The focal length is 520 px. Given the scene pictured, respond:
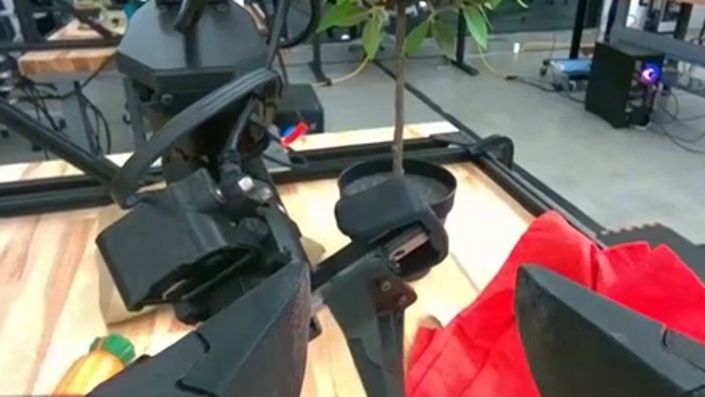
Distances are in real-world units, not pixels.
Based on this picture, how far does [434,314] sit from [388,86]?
12.609ft

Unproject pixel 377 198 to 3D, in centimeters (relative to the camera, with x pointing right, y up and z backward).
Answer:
(1.1, 0.0, -23.1)

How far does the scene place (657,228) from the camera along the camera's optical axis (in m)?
2.205

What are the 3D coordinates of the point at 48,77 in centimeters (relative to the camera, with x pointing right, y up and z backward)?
(-89.2, 35.7, -156.0)

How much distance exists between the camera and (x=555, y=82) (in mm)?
4144

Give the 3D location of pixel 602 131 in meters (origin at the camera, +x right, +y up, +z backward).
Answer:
(1.624, 0.435, -3.289)

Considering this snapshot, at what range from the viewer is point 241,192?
0.738 feet

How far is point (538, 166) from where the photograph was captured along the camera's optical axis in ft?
9.278

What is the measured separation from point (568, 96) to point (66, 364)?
13.558ft

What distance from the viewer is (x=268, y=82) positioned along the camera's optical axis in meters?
0.242

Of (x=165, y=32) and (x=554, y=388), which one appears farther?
(x=165, y=32)

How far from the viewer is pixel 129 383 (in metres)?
0.062

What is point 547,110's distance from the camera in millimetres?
3667

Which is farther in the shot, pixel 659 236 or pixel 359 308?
pixel 659 236

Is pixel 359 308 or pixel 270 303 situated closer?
pixel 270 303

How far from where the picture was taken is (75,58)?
5.056 ft

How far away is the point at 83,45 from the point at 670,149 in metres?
3.086

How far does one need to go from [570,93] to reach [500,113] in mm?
841

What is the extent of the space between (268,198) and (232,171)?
0.021 meters

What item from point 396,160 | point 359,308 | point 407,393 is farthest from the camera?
point 396,160

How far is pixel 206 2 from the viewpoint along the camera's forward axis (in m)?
0.234

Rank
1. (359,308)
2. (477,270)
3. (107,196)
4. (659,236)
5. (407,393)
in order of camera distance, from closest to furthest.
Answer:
(359,308), (407,393), (477,270), (107,196), (659,236)

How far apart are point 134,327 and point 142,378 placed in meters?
0.466
